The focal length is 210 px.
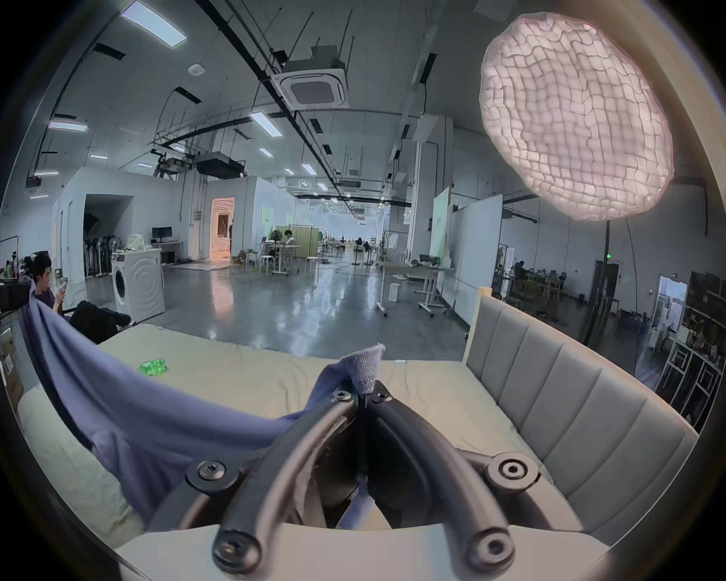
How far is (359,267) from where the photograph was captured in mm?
6987

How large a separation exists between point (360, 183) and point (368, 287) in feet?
15.869

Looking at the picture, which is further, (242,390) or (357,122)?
(357,122)

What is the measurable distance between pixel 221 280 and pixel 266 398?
4.685m

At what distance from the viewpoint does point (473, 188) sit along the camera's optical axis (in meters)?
6.389

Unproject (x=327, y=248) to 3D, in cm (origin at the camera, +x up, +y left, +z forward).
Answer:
(142.3, 119.4, 703.9)

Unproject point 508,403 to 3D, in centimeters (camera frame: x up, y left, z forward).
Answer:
(-40.1, -51.9, 58.5)

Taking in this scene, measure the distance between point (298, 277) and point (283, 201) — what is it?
12.004ft

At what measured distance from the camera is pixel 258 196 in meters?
6.191

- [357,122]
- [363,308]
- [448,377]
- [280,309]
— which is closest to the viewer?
[448,377]

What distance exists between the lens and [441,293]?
4236mm

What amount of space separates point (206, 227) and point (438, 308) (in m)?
7.703

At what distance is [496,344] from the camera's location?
73.1cm

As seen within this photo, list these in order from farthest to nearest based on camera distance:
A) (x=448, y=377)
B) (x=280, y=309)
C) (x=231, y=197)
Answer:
(x=231, y=197), (x=280, y=309), (x=448, y=377)

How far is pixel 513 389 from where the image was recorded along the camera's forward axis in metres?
0.577

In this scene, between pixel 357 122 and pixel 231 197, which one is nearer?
pixel 357 122

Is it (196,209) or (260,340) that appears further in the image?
(196,209)

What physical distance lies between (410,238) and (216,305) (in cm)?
500.5

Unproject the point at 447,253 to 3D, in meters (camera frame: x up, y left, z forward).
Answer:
(0.654, -1.474, 3.524)

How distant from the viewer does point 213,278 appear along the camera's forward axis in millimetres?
4363

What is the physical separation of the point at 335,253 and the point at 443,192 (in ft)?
14.200

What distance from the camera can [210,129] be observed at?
3331mm

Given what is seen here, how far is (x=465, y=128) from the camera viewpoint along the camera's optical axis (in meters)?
4.940
